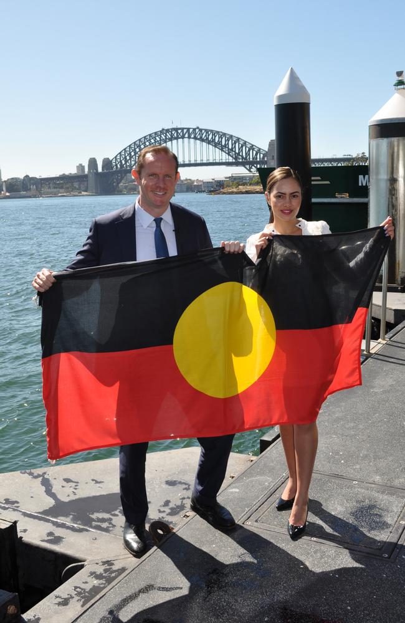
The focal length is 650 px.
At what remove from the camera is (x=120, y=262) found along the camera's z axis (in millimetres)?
3240

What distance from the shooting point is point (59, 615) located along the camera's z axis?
9.09ft

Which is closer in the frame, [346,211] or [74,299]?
[74,299]

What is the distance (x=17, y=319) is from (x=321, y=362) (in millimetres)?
15138

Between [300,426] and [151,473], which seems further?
[151,473]

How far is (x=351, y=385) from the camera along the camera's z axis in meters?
3.48

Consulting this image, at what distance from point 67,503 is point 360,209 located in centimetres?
764

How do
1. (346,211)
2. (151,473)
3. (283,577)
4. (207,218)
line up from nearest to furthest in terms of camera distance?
(283,577) → (151,473) → (346,211) → (207,218)

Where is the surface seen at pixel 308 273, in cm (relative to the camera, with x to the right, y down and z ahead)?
(53, -19, 329)

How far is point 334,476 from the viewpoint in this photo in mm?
3838

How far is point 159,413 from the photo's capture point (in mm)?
3217

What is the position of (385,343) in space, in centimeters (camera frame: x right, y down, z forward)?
(183, 32, 656)

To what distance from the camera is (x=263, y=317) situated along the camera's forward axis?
10.7ft

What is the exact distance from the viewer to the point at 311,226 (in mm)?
3490

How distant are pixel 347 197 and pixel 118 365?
7.91 m

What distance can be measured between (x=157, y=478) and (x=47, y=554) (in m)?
1.01

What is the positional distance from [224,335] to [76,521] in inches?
57.9

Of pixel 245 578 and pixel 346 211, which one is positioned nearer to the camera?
pixel 245 578

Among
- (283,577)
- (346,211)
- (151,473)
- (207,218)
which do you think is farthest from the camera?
(207,218)

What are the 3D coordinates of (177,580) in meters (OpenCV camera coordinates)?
(-0.11, 1.18, 2.87)

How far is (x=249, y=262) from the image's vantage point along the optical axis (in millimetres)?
3250

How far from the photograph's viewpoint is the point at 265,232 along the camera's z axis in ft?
11.1

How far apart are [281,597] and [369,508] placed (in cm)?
91
